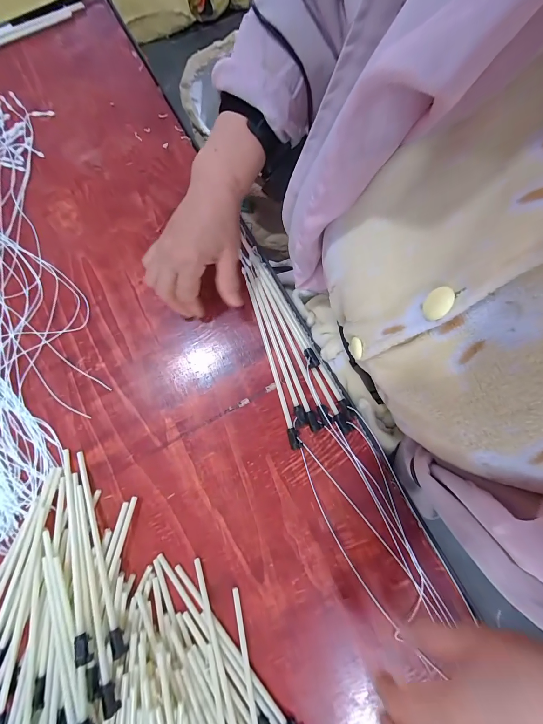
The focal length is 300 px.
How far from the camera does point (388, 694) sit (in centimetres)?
22.3

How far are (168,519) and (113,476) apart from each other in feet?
0.264

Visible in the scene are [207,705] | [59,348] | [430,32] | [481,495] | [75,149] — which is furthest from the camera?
[75,149]

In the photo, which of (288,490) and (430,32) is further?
(288,490)

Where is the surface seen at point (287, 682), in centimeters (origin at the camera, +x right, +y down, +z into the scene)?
(1.6, 32.4, 29.9)

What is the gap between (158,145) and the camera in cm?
41.7

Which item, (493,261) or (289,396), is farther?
(289,396)

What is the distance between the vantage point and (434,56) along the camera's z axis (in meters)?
0.119

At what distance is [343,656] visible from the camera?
306mm

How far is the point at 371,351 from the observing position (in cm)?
24.2

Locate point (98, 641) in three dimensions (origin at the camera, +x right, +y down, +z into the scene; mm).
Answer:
(-168, 271, 287)

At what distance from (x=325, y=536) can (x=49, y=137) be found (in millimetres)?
644

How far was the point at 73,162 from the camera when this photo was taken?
41.9cm

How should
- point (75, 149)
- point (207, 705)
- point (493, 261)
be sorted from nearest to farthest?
point (493, 261) < point (207, 705) < point (75, 149)

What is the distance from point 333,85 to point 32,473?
46.1cm

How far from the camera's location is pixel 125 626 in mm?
298

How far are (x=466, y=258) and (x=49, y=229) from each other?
48.8cm

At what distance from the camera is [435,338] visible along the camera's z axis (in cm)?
19.9

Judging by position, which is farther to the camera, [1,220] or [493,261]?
[1,220]

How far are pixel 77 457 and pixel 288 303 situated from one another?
0.308m

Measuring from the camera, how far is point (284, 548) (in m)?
0.322

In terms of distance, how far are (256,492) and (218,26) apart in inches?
77.49

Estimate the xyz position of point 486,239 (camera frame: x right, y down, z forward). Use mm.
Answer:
(119, -67, 163)
